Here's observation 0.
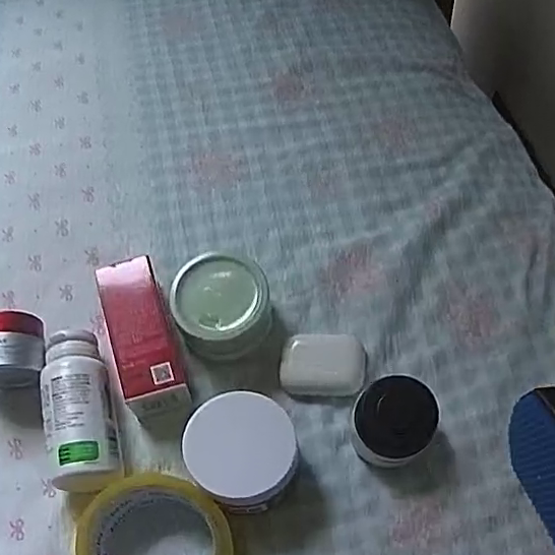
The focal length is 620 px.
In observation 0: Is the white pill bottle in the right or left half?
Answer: left
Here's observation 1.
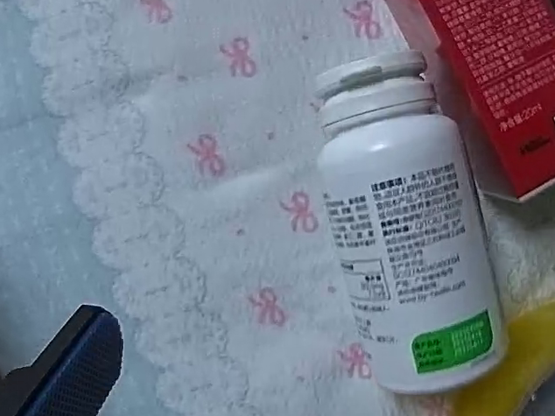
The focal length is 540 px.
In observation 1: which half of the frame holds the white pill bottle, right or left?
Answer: right
